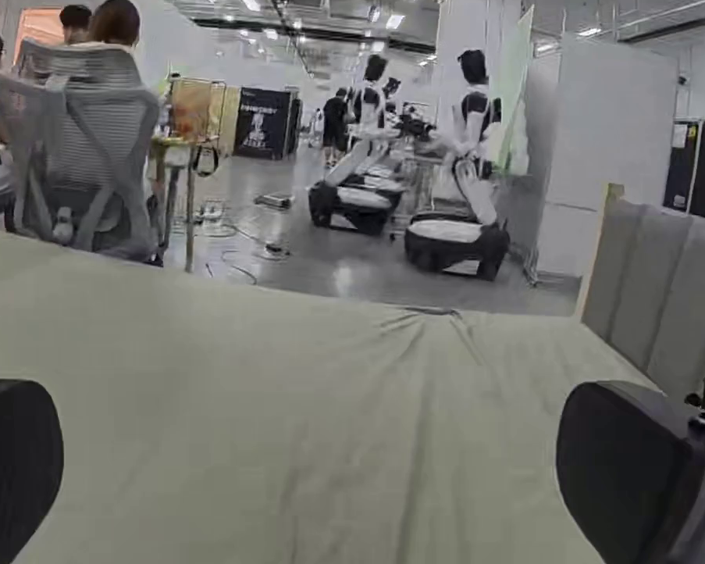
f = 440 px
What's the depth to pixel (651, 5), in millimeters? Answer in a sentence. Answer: The estimated depth of pixel (651, 5) from the camera is 5617 millimeters.
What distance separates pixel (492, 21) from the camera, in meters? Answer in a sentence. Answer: In this image, the depth of pixel (492, 21) is roughly 4.952 meters.
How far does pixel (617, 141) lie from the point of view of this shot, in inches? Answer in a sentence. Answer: The distance from the camera to pixel (617, 141) is 103.9 inches.
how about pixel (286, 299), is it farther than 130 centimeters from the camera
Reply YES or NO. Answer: NO
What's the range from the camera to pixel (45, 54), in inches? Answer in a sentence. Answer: Pixel (45, 54) is at a depth of 31.6 inches.
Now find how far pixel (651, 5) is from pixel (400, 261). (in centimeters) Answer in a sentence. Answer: From pixel (400, 261) to pixel (651, 5) it is 711.9 centimeters.
